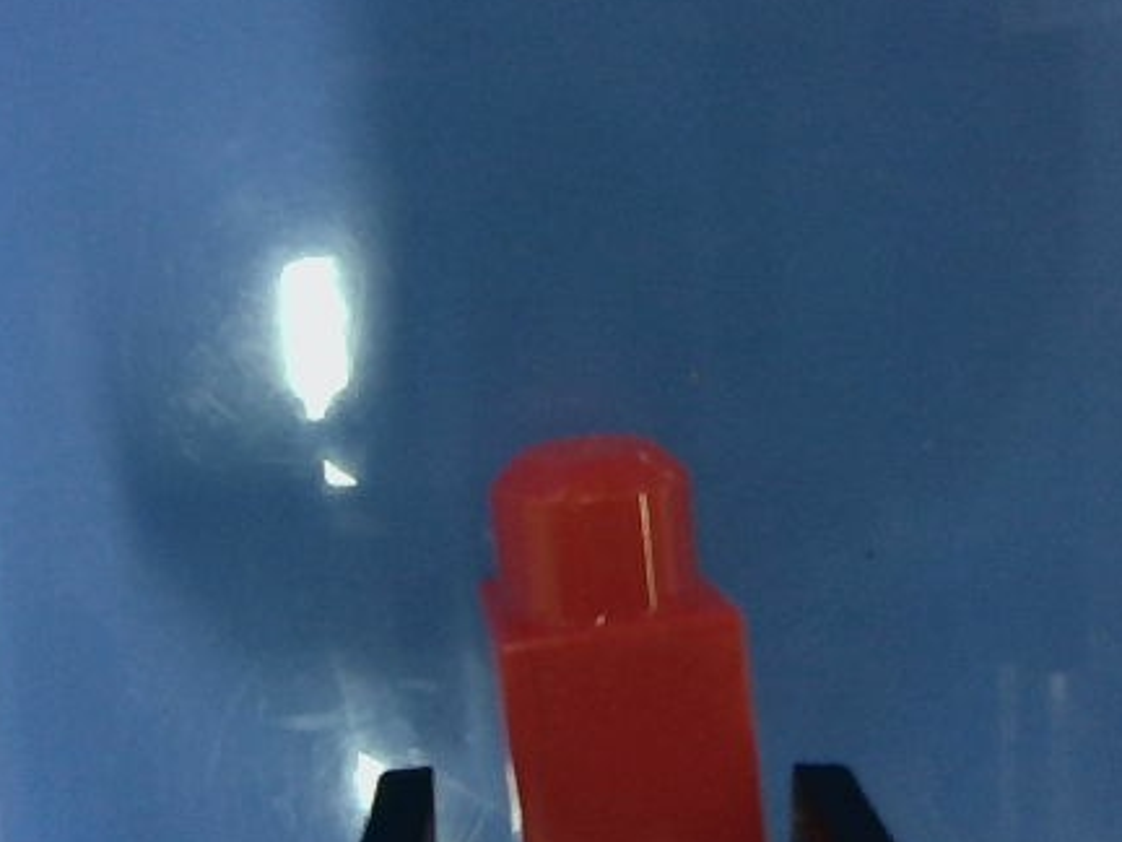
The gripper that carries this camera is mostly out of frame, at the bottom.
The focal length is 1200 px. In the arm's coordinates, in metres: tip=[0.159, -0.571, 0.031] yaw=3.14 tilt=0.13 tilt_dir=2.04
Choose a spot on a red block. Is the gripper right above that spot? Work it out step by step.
Red block: at (624, 713)
Spot straight below the gripper: (611, 833)
Gap right in the picture ≈ 0.001 m
Gap up in the picture ≈ 0.017 m
Picture right, in the arm's axes = (cos(yaw), sin(yaw)) = (cos(3.14), sin(3.14)) = (-1.000, 0.002)
Picture up, in the arm's axes = (-sin(yaw), cos(yaw)) = (-0.002, -1.000)
Move = gap right * picture right + gap up * picture up = 0.001 * (-1.000, 0.002) + 0.017 * (-0.002, -1.000) = (-0.001, -0.017) m
Target = tip + move = (0.159, -0.571) + (-0.001, -0.017) = (0.158, -0.588) m
Length of the move = sqrt((-0.001)^2 + (-0.017)^2) = 0.017 m
Lined up (within 0.02 m)? 0.017 < 0.02, so yes
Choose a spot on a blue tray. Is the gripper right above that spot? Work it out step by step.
Blue tray: at (71, 165)
Spot straight below the gripper: (611, 833)
Gap right in the picture ≈ -0.074 m
Gap up in the picture ≈ 0.087 m
Picture right, in the arm's axes = (cos(yaw), sin(yaw)) = (cos(3.14), sin(3.14)) = (-1.000, 0.002)
Picture up, in the arm's axes = (-sin(yaw), cos(yaw)) = (-0.002, -1.000)
Move = gap right * picture right + gap up * picture up = -0.074 * (-1.000, 0.002) + 0.087 * (-0.002, -1.000) = (0.074, -0.087) m
Target = tip + move = (0.159, -0.571) + (0.074, -0.087) = (0.233, -0.658) m
Length of the move = sqrt(0.074^2 + (-0.087)^2) = 0.114 m
Lined up (within 0.02 m)? 0.114 >= 0.02, so no
